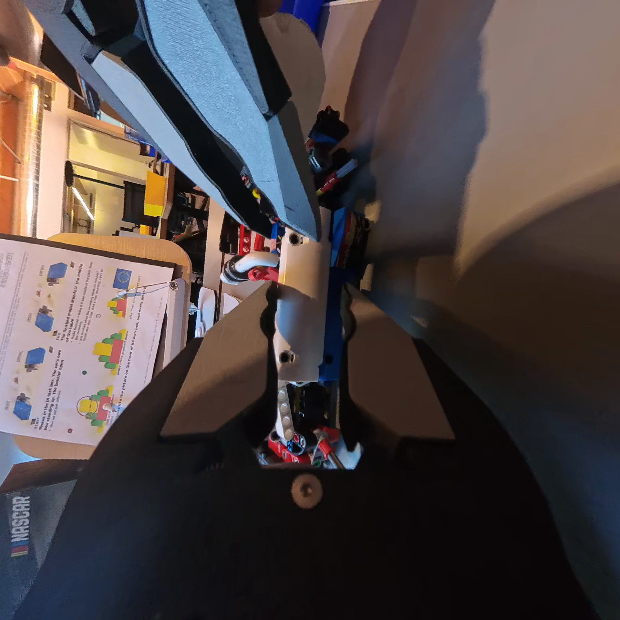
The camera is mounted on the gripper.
Input: I want to know how far the surface at (x=170, y=18) is from the camera.
A) 7.2 centimetres
B) 10.5 centimetres
C) 4.9 centimetres
D) 15.5 centimetres
Output: A
Input: Does the board at (x=77, y=335) sit beyond the 60 centimetres mark from the camera?
A) Yes
B) No
Output: B
Input: At what distance from the camera does the dark box at (x=30, y=523) appear?
A) 81.1 centimetres
B) 55.0 centimetres
C) 119.6 centimetres
D) 37.3 centimetres
Output: D
Input: camera to the surface at (x=319, y=17) distance pls
A) 48.5 centimetres
B) 22.5 centimetres
Output: B
Input: the surface at (x=3, y=202) vs the surface at (x=341, y=237), which is further away
A) the surface at (x=3, y=202)
B) the surface at (x=341, y=237)
Output: A
Input: 17 centimetres — is the surface at (x=253, y=441) closer than that to the camera?
A) No
B) Yes
Output: B
